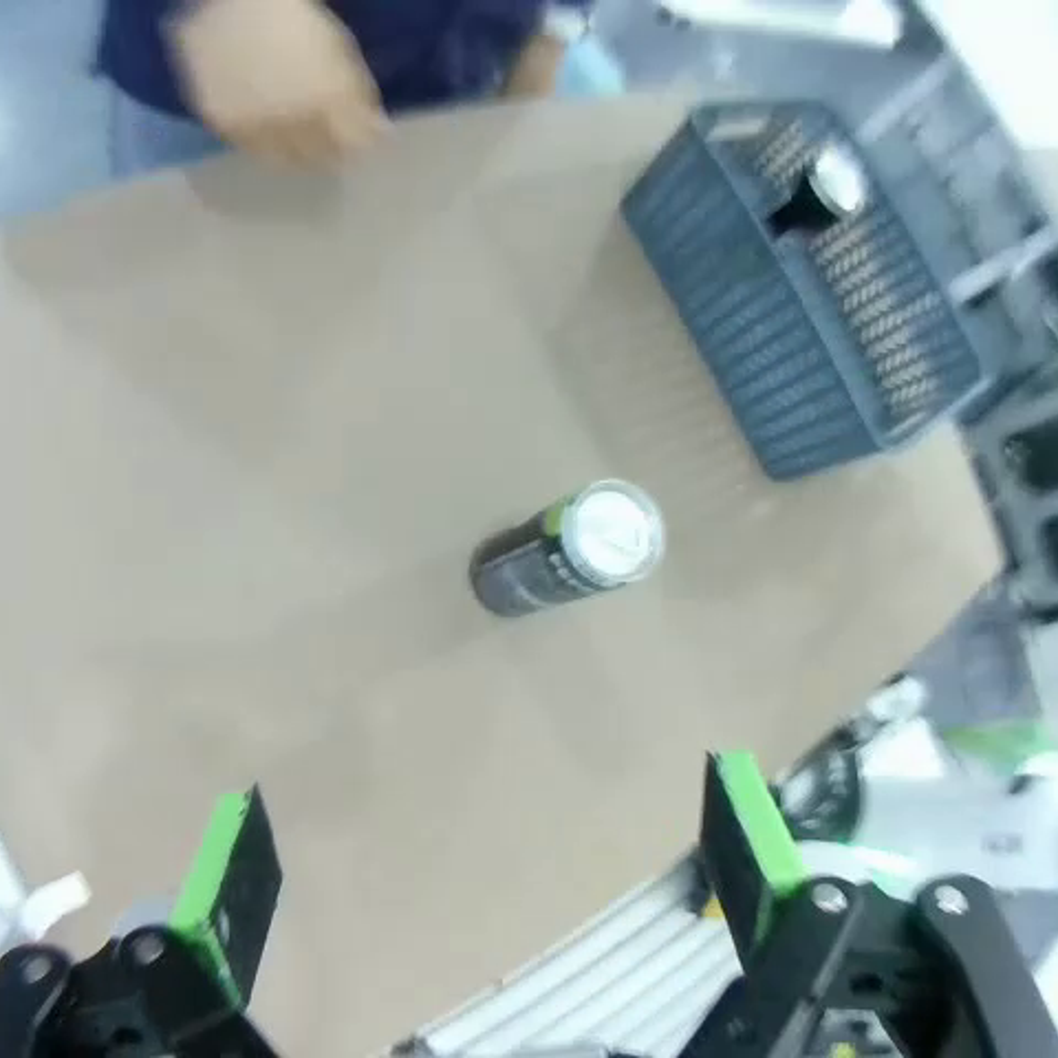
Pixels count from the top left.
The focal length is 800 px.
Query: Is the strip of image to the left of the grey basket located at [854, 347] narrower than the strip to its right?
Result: No.
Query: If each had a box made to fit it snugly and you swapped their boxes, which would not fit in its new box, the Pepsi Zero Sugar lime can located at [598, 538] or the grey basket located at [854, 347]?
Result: The grey basket.
